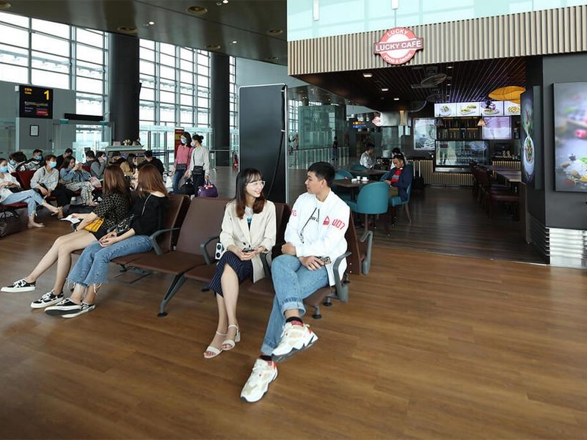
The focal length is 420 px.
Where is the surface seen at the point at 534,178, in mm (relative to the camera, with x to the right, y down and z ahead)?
(3120, -536, 5322)

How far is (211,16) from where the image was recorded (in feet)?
29.6

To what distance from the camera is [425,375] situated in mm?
2611

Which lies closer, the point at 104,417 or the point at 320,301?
the point at 104,417

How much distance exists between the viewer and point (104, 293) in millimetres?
4286

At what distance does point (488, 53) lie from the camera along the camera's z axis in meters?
5.49

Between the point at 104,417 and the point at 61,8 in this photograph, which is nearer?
the point at 104,417

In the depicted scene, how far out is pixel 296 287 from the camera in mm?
2793

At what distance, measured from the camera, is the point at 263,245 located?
3.35m

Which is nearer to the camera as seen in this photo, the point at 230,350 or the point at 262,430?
the point at 262,430

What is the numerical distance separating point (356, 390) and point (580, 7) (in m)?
5.23

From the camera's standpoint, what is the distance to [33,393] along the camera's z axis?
2464 millimetres

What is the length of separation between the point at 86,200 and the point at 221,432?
8143 millimetres

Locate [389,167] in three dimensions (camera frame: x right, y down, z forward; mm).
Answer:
(3385, -1851, 14639)

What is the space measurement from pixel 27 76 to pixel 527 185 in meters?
20.7

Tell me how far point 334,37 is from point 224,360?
5433 millimetres

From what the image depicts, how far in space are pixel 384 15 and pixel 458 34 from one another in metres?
1.12

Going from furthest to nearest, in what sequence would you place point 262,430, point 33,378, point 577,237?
point 577,237 > point 33,378 > point 262,430

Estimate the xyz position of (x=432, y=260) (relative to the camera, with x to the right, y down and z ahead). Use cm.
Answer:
(184, 54, 548)

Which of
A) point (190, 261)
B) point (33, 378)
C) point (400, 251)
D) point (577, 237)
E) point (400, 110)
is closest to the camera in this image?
point (33, 378)

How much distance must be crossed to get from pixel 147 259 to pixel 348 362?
6.82 feet

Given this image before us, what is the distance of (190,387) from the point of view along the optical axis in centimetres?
251

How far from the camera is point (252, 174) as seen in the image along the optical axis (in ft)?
11.1
